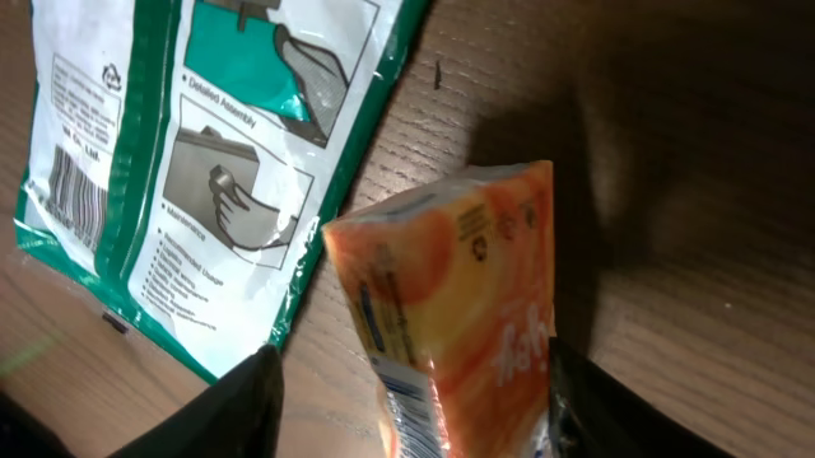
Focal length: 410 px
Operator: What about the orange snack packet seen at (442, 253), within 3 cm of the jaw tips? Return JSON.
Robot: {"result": false}
